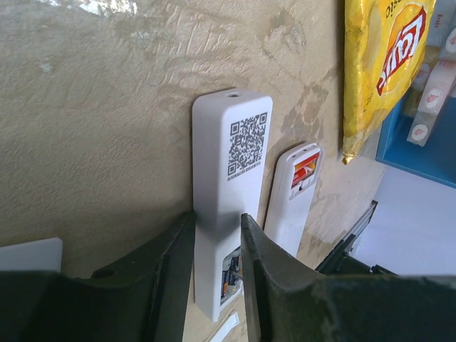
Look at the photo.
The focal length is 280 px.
Question: If the gripper were to line up with the yellow chips bag at (387, 31), would it shift left or right?
Answer: right

Question: How far away is the QR label from the hand's fingertips? In metres, please. Number only.
Answer: 0.051

Question: Along the approach direction, how far must the gripper still advance to reach the yellow chips bag at (387, 31)? In metres, please. Number only.
Answer: 0.168

